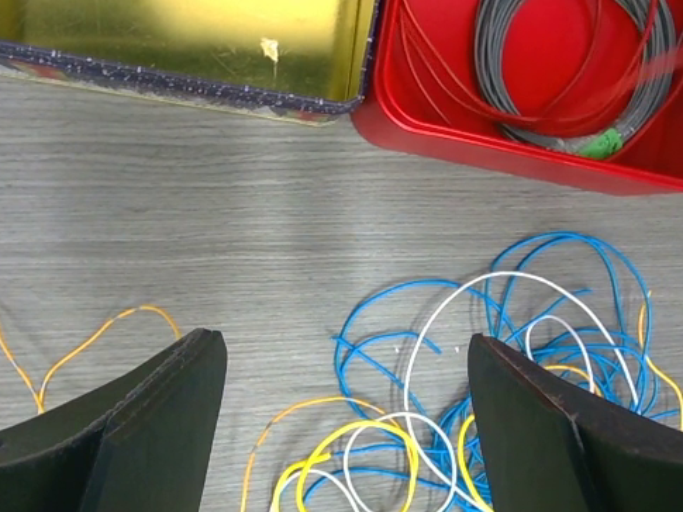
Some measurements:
Compute the depth of the surface at <572, 318> in camera coordinates. Round it. -> 31cm
Report the point-to-point distance between the surface at <490, 341> and the surface at <572, 318>. Round it. -> 21cm
Which is nearer in depth, the surface at <641, 0> or the surface at <490, 341>? -> the surface at <490, 341>
In three-dimensional space, how far apart are the surface at <541, 279> and the surface at <52, 214>? Round it. -> 25cm
At what distance from the camera does the surface at <541, 279> appear? Round it. -> 29cm
